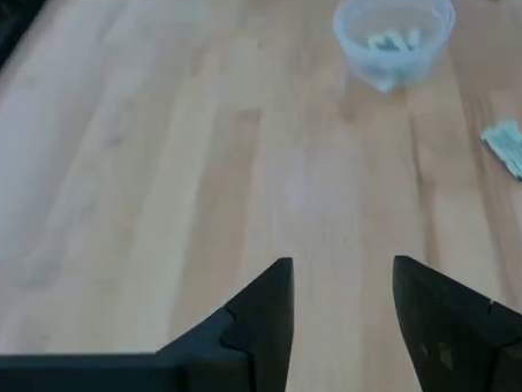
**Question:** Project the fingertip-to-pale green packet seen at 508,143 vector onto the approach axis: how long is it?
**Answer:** 20.7 cm

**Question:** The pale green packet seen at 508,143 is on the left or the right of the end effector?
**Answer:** Right

